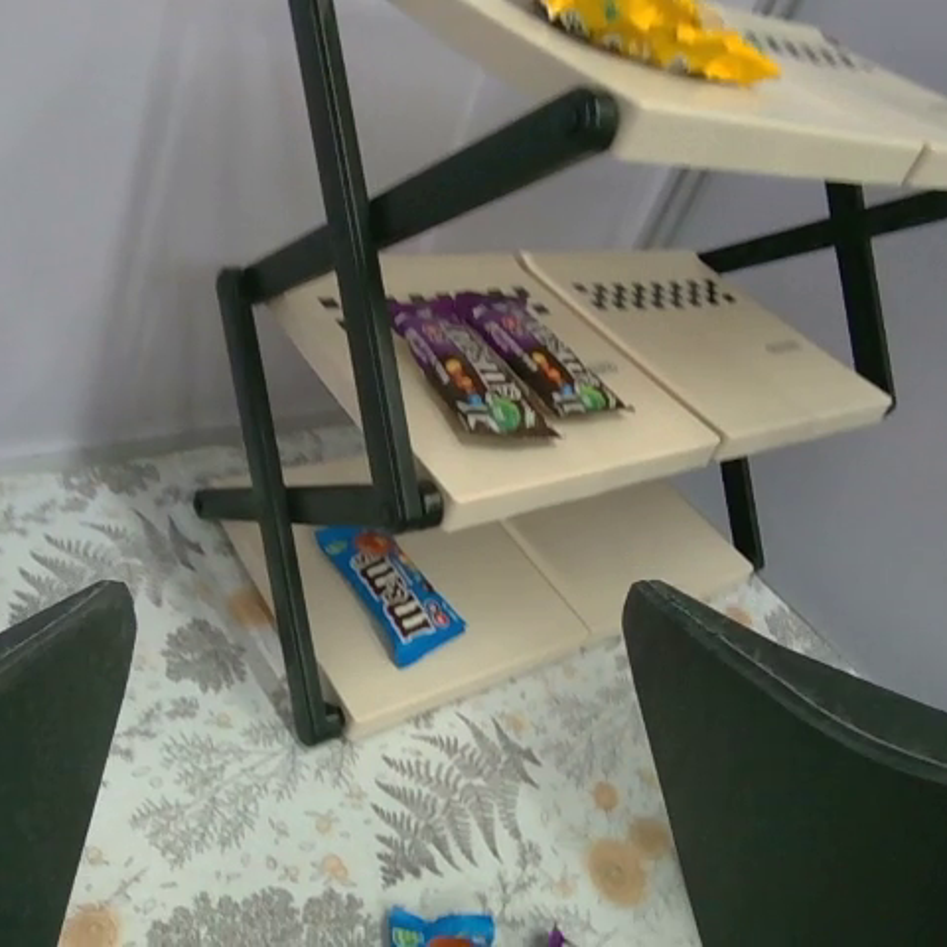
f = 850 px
L/R offset to the top tier from the tips?
21.3 cm to the right
What advance is still needed to bring the fingertips level with the top tier?
About 31.0 cm
